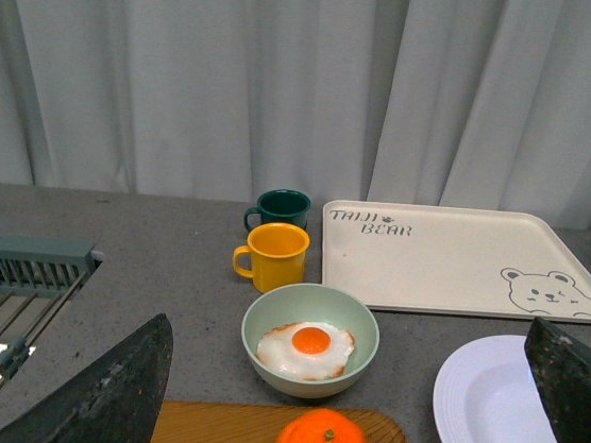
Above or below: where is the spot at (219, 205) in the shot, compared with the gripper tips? above
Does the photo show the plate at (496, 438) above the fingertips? no
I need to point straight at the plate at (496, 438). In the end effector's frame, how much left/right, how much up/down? 16.3 cm to the right, 27.0 cm down
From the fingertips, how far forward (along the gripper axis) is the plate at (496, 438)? 16.7 cm
